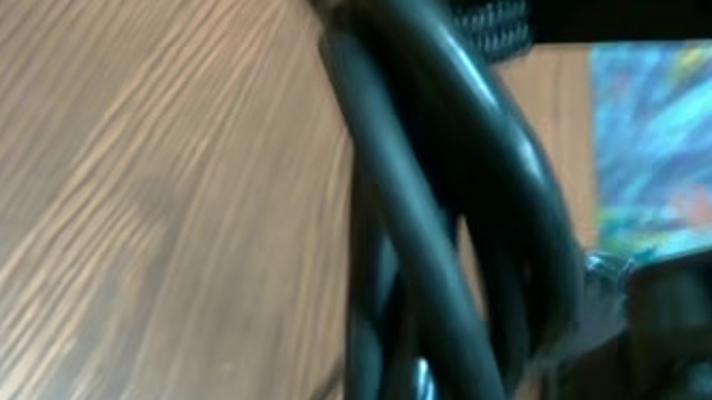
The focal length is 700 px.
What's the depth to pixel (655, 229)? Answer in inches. 44.5 in.
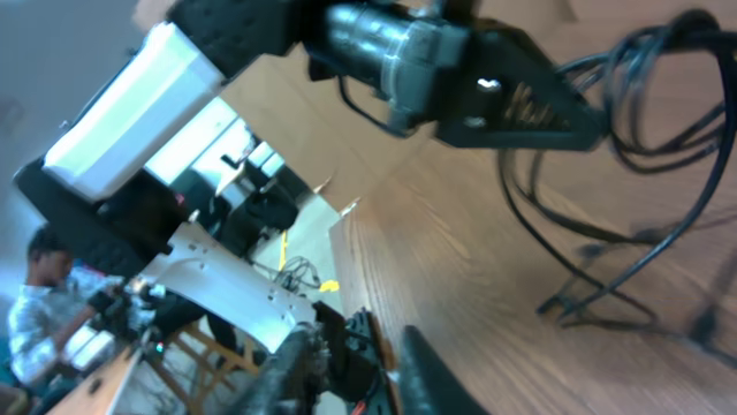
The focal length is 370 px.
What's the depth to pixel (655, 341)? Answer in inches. 14.0 in.
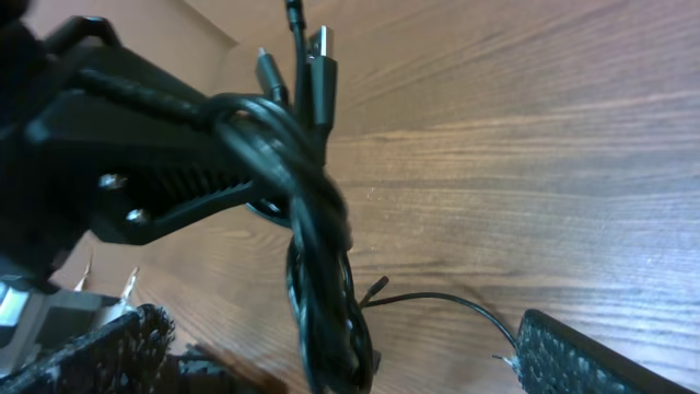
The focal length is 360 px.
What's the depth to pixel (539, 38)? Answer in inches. 15.3 in.
